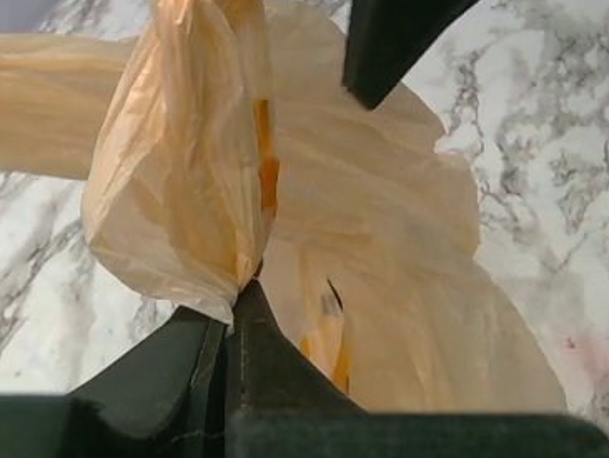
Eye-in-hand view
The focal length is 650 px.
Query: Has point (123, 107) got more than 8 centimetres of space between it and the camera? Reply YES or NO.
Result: YES
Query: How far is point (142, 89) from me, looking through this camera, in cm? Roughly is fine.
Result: About 10 centimetres.
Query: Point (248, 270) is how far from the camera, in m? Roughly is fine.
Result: Maybe 0.12 metres.
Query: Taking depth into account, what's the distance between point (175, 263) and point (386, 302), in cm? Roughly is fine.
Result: Roughly 12 centimetres.
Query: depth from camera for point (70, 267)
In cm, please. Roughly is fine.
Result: Point (70, 267) sits about 50 centimetres away.
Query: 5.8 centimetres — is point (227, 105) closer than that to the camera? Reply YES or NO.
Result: NO
